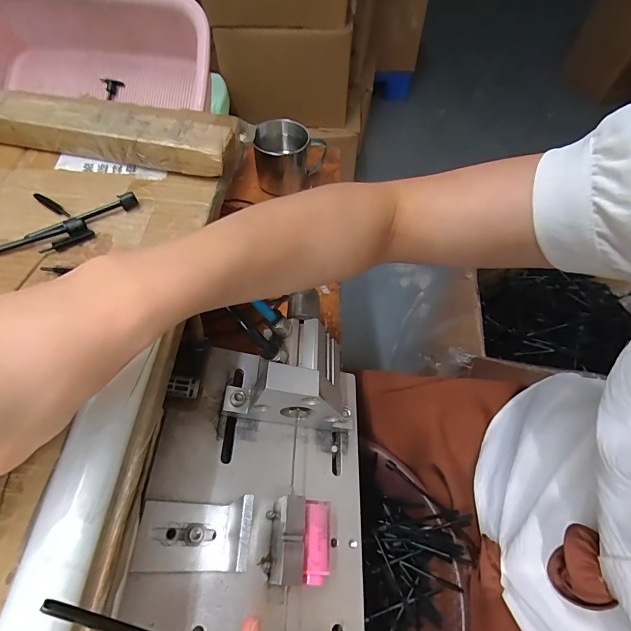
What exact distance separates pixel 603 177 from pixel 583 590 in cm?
27.4

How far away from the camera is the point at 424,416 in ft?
1.57

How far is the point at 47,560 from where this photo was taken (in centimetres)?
14.6

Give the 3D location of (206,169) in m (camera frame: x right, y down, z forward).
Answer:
(-0.085, -0.114, 0.283)

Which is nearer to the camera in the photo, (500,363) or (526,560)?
(526,560)

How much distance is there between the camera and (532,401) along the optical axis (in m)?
0.42

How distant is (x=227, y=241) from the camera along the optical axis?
18.1 cm

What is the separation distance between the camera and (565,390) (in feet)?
1.29

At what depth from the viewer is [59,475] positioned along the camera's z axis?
0.16 meters

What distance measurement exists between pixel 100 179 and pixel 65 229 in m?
0.06

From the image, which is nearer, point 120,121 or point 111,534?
point 111,534

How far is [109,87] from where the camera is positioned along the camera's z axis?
0.48m

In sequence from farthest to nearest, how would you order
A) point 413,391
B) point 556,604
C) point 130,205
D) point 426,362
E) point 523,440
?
point 426,362 → point 413,391 → point 523,440 → point 556,604 → point 130,205

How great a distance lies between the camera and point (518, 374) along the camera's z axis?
658 mm

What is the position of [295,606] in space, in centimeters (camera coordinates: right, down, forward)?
(-1.3, 19.2, 24.0)

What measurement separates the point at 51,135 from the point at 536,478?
1.679 feet

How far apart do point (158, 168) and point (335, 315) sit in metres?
0.22

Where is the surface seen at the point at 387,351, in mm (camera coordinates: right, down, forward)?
(213, 106, 1079)

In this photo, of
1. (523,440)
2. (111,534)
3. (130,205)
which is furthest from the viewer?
(523,440)

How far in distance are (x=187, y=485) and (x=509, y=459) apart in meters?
0.33

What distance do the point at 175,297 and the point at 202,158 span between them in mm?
168

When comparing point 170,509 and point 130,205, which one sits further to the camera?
point 130,205

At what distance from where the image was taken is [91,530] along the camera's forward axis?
154mm
